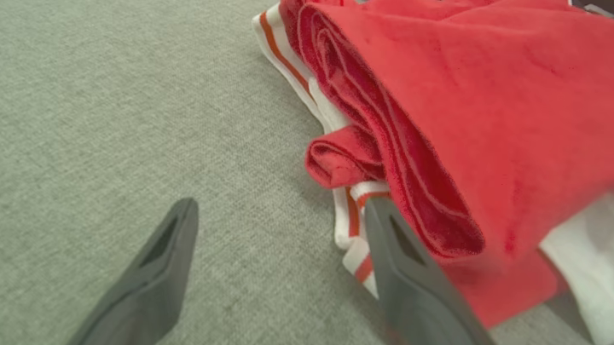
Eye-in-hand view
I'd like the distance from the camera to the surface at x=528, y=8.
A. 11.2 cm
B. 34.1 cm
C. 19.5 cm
C

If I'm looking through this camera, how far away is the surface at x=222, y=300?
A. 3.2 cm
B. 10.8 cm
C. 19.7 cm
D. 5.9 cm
B

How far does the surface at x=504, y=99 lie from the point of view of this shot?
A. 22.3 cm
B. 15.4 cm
B

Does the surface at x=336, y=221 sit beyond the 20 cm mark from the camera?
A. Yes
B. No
B

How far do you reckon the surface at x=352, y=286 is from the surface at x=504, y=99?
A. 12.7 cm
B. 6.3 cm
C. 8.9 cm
C

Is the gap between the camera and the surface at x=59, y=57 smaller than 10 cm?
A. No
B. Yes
A

